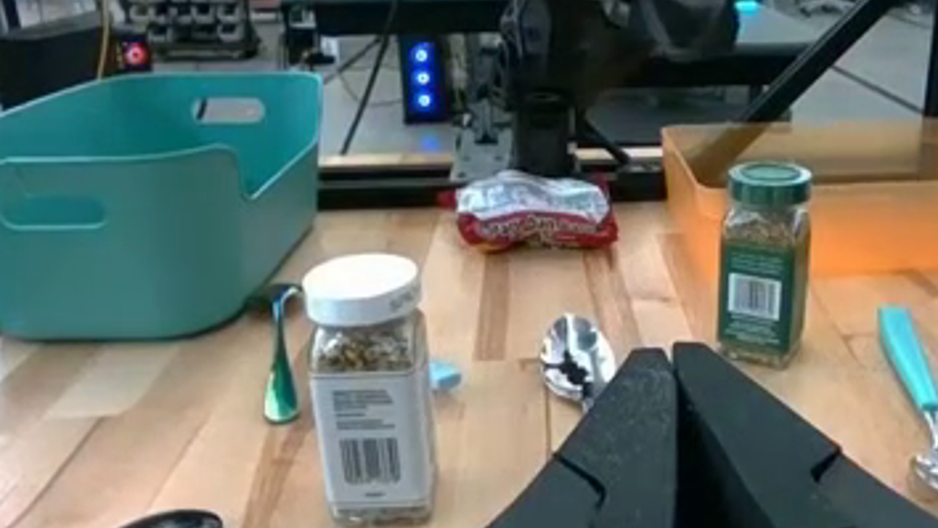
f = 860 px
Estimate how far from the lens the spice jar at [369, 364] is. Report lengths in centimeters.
The estimated depth of the spice jar at [369, 364] from the camera is 33.4cm.
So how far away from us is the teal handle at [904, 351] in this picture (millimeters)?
In camera coordinates, the teal handle at [904, 351] has a depth of 467mm.
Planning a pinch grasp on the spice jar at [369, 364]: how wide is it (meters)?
Edge to edge, the spice jar at [369, 364] spans 0.045m.
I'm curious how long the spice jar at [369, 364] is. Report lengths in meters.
Judging from the image, the spice jar at [369, 364] is about 0.112m long.
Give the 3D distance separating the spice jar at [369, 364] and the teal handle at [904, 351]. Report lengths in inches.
The Euclidean distance from the spice jar at [369, 364] to the teal handle at [904, 351] measures 11.4in.
